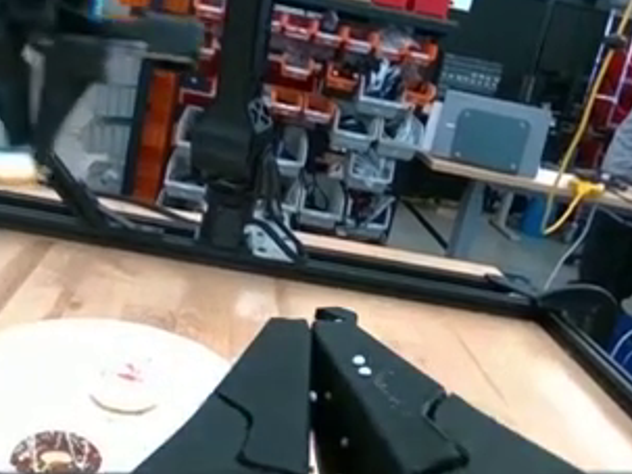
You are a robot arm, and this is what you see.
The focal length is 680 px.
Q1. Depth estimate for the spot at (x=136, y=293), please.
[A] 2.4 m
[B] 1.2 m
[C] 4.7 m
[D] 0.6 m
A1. [D]

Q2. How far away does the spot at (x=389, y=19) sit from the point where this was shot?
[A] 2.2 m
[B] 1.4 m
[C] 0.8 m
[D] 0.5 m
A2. [A]

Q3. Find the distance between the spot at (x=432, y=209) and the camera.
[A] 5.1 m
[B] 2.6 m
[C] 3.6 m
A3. [C]

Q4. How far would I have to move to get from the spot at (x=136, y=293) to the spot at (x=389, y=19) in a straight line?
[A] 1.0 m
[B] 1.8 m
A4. [B]

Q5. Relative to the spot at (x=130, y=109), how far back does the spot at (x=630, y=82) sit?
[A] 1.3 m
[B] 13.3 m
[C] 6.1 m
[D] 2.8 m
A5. [A]

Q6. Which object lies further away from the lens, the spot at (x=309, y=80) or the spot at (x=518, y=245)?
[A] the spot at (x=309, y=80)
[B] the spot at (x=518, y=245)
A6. [B]

